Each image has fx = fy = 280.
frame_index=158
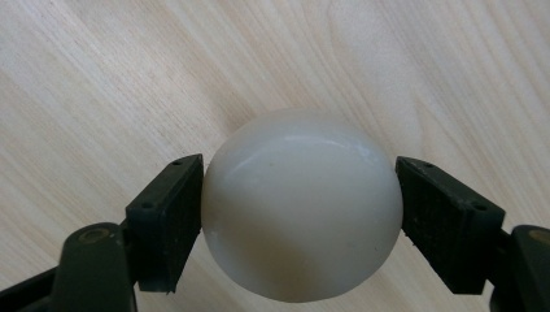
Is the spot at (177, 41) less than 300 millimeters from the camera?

yes

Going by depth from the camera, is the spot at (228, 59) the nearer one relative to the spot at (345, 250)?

no

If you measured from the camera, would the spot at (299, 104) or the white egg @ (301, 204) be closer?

the white egg @ (301, 204)

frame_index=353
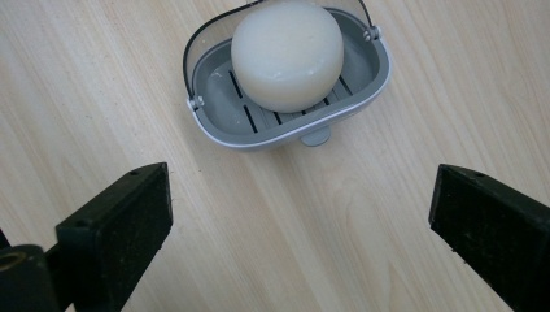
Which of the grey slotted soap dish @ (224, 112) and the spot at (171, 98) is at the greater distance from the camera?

the spot at (171, 98)

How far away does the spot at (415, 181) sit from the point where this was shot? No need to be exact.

238 millimeters

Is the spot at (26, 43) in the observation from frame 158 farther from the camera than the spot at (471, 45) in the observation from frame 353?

no

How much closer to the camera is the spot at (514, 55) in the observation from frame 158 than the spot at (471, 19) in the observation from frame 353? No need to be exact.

93 millimeters

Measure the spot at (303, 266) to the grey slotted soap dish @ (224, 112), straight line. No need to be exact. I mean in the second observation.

140 millimeters

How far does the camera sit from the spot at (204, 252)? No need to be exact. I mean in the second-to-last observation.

164 millimeters

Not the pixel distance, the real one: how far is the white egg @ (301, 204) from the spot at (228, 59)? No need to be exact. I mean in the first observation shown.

91 millimeters

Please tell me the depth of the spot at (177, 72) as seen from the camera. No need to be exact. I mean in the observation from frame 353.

218 millimeters

